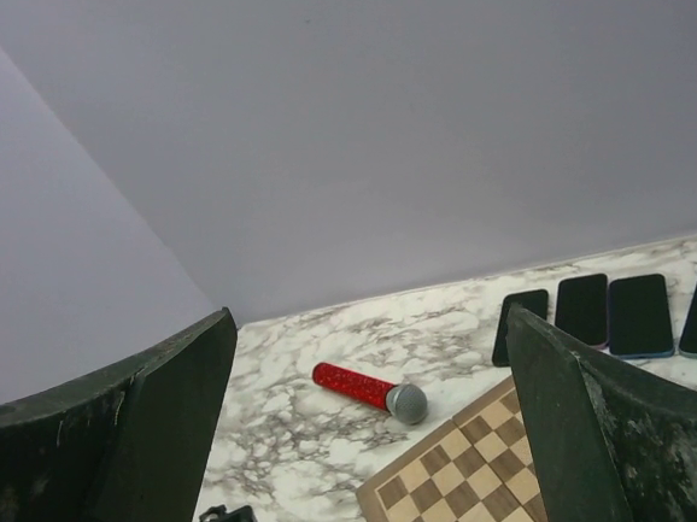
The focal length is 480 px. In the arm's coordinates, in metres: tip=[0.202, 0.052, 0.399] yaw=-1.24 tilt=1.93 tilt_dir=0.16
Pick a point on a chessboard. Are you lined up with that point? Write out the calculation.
Chessboard: at (462, 488)
Where the gripper would land if it went straight down: below the picture
Gap right in the picture ≈ -0.076 m
Gap up in the picture ≈ 0.206 m
Picture right, in the arm's axes = (cos(yaw), sin(yaw)) = (cos(-1.24), sin(-1.24)) = (0.325, -0.946)
Picture up, in the arm's axes = (-sin(yaw), cos(yaw)) = (0.946, 0.325)
Move = gap right · picture right + gap up · picture up = -0.076 · (0.325, -0.946) + 0.206 · (0.946, 0.325) = (0.170, 0.139) m
Target = tip + move = (0.202, 0.052) + (0.170, 0.139) = (0.372, 0.191) m
Distance to move = √(0.170² + 0.139²) = 0.220 m
Lined up (within 0.02 m)? 0.220 ≥ 0.02, so no
